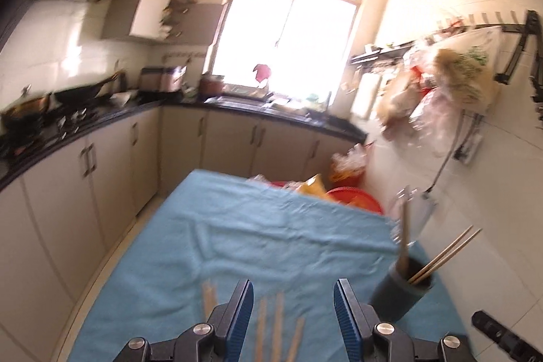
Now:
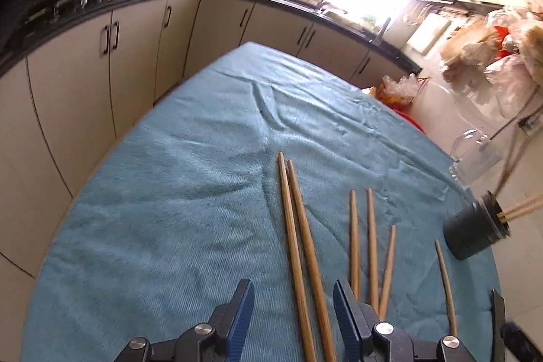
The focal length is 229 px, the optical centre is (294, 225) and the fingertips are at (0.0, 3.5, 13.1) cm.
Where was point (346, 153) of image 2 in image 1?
[264, 264]
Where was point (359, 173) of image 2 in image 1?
[273, 280]
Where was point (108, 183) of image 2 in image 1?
[103, 308]
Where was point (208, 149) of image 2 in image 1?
[159, 284]
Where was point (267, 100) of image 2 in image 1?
[201, 235]
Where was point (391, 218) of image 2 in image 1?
[300, 311]
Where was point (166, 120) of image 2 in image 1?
[132, 264]
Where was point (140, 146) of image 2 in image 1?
[119, 285]
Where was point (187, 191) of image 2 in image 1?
[149, 313]
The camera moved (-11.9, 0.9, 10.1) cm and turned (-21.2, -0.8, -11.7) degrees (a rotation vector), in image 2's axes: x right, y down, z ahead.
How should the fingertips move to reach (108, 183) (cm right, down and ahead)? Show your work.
Same point in image 1: (103, 308)
Lens distortion: too large to triangulate
Depth by eye: about 14.0 cm
Right of the camera: about -15.4 cm
Down from the camera: about -3.5 cm
Offset = (right, down, depth) - fingertips = (-15.4, -3.5, 14.0) - (0.0, 3.5, 13.1) = (-15.4, -7.0, 0.9) cm
Would the fingertips close on that exact spot? no
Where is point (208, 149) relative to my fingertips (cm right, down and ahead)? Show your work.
Same point in image 1: (159, 284)
Lens distortion: too large to triangulate
Depth by eye: about 20.1 cm
Right of the camera: about -8.2 cm
Down from the camera: about -7.4 cm
Offset = (right, down, depth) - fingertips = (-8.2, -7.4, 20.1) - (0.0, 3.5, 13.1) = (-8.2, -10.9, 7.0) cm
Would the fingertips close on that exact spot? no
